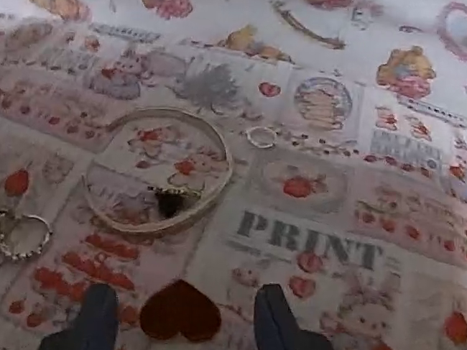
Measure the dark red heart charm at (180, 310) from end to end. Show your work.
Physical size ~ 2.5 cm
Edges: (141, 308), (220, 313)
Apparent size = sqrt((220 - 141)**2 + (313 - 308)**2) = 79 px
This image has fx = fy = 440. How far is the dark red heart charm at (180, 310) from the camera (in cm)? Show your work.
Distance from the camera = focal length * physical size / apparent size = 440 * 2.5 / 79 = 13.9 cm
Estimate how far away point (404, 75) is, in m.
0.199
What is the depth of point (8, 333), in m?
0.130
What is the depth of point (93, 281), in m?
0.144
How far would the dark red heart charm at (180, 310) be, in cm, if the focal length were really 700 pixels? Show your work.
Distance from the camera = focal length * physical size / apparent size = 700 * 2.5 / 79 = 22.2 cm
